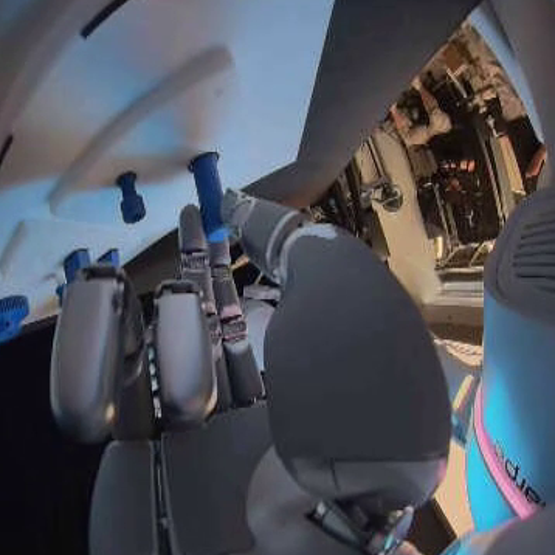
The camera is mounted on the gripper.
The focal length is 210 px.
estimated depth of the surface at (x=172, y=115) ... 0.079 m
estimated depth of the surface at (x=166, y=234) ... 0.233 m
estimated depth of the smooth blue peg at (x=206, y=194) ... 0.121 m
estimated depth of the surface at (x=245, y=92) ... 0.095 m
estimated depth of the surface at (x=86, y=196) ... 0.081 m
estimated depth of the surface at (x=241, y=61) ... 0.075 m
